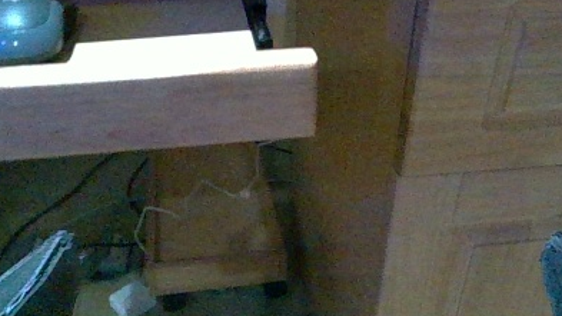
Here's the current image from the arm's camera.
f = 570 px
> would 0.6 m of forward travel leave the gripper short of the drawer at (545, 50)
no
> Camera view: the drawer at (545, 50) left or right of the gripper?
right
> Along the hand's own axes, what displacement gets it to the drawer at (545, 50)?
0.207 m right, 0.095 m down and 0.324 m forward
